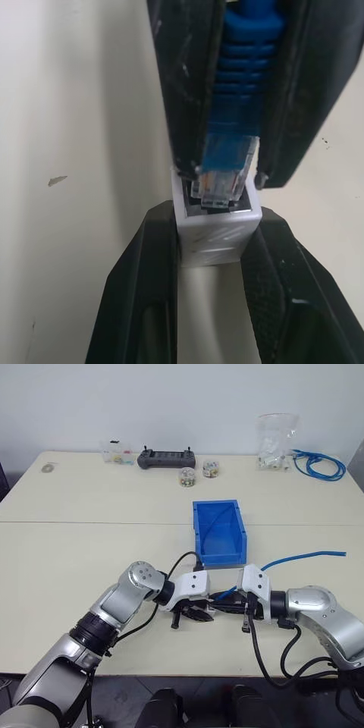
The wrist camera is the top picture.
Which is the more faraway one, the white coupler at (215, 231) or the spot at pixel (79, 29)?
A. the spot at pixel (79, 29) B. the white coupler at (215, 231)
A
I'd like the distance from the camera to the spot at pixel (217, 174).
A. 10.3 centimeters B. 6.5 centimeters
B
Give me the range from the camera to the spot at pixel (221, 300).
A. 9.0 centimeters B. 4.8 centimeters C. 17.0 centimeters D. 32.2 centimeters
A
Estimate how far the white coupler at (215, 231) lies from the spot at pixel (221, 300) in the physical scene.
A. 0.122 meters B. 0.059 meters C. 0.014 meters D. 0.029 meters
D
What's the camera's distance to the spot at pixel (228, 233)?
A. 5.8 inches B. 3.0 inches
B
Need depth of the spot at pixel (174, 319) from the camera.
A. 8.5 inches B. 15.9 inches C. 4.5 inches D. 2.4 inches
D
